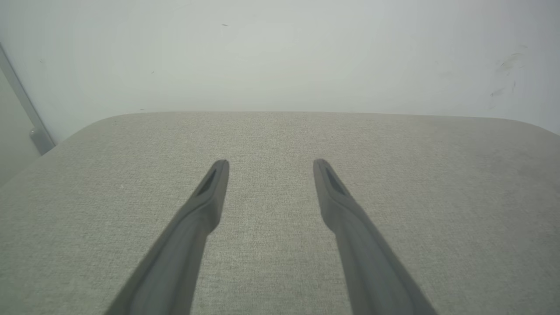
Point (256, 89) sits 63.4 centimetres from the camera.
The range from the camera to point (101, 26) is 52.9 centimetres.
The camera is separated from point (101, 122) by 44.5 centimetres.
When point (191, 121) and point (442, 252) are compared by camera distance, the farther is point (191, 121).
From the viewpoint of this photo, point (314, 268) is 19.0 centimetres away.
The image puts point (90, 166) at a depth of 30.2 centimetres.
